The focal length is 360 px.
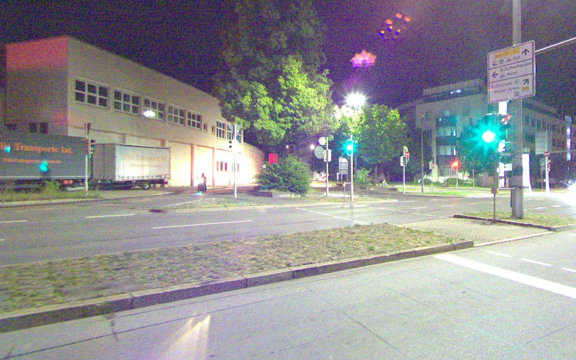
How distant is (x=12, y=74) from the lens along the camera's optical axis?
29.6 m

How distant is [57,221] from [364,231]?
26.9 ft

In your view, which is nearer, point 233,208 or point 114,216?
point 114,216

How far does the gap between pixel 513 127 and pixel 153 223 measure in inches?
3224

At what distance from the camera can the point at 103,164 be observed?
28.8 metres

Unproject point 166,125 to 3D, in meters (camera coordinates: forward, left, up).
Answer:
(38.73, 13.08, 5.69)

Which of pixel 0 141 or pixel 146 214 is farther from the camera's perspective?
pixel 0 141

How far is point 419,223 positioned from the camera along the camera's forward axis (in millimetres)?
10485

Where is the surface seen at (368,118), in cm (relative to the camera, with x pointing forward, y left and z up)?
(3811, -873, 641)

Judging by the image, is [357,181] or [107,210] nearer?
[107,210]

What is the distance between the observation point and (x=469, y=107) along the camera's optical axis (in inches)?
2532

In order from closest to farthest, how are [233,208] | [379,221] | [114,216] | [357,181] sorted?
[379,221]
[114,216]
[233,208]
[357,181]

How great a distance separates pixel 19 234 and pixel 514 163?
40.9 metres

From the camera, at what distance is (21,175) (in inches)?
879

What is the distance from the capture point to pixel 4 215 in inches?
438

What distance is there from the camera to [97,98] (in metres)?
36.5

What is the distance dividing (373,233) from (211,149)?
4342 centimetres

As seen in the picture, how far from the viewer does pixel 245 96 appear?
2242 centimetres

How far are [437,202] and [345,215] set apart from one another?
9.29 meters

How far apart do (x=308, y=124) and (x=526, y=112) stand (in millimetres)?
74578

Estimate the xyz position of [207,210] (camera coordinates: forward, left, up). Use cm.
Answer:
(1331, 298, -110)

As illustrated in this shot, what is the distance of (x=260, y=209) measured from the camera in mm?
14215

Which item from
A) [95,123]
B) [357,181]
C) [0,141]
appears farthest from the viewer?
[357,181]
